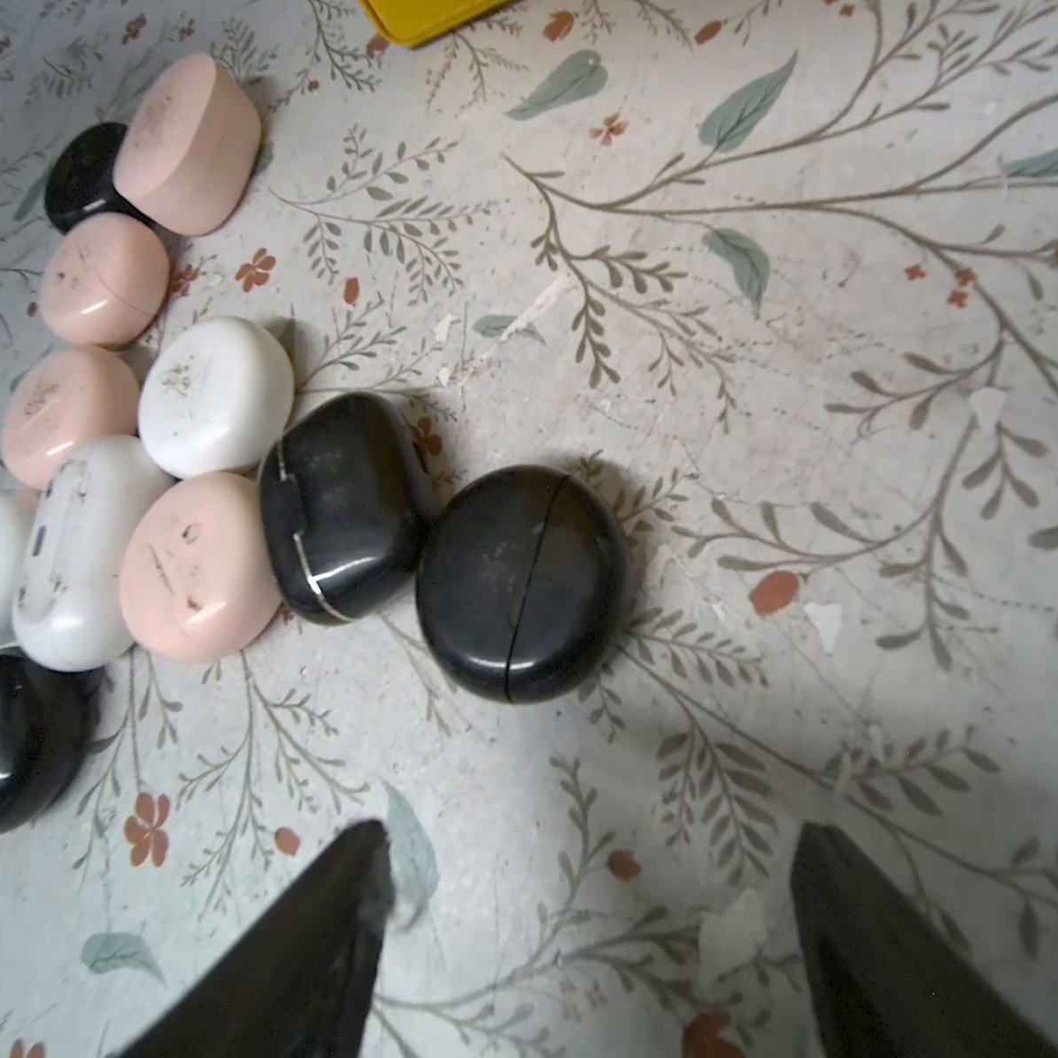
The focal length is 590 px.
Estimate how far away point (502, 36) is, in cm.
20.3
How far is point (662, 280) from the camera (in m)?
0.157
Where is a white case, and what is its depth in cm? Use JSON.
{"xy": [108, 482], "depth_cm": 17.7}
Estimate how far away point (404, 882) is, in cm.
13.8
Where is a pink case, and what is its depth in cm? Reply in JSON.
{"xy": [202, 600], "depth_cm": 15.5}
